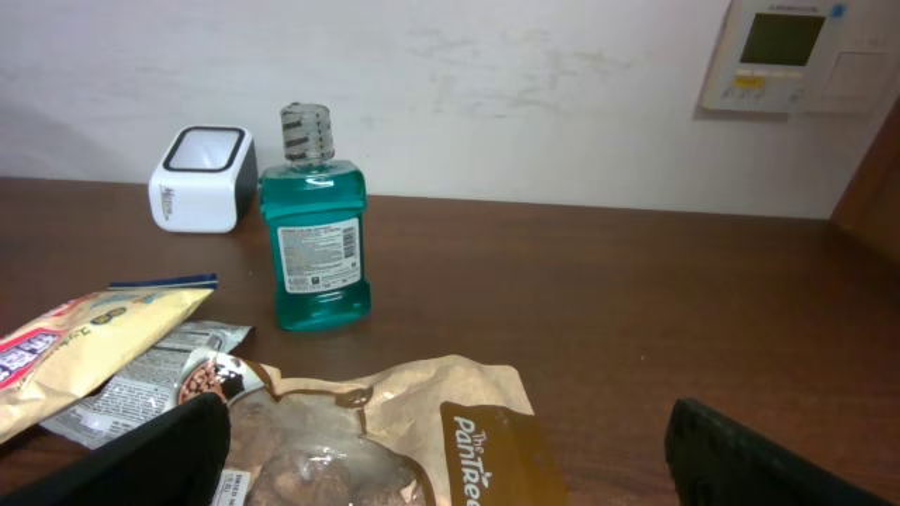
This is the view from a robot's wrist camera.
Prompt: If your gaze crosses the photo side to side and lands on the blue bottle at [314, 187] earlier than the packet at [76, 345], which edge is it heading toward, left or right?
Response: left

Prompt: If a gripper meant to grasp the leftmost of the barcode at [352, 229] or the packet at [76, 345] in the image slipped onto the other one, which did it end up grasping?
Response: the barcode

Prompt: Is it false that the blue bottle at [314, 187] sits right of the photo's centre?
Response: yes

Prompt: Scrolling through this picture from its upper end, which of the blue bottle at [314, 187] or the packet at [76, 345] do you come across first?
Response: the blue bottle

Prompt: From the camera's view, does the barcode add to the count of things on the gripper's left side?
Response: yes

